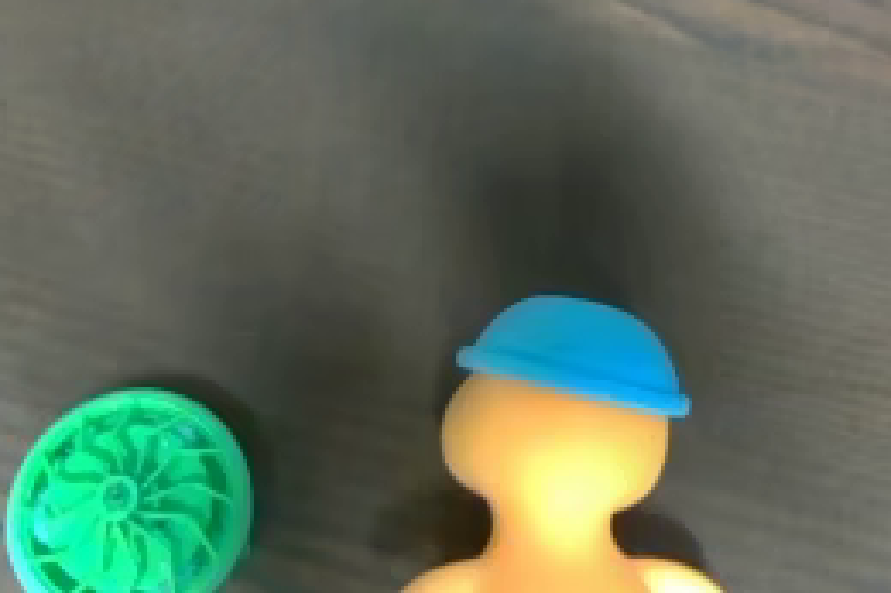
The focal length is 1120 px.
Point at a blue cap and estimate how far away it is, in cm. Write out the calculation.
Location: (563, 344)
Edges: (489, 325), (673, 370)
Size in the image = sqrt((673 - 489)^2 + (370 - 325)^2) = 189 px
Actual size: about 4.3 cm
Distance from the camera = focal length * actual size / size in the image = 1120 * 4.3 / 189 = 25.5 cm
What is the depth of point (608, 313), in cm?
25.9
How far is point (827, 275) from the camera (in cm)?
31.3
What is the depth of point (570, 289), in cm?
30.2
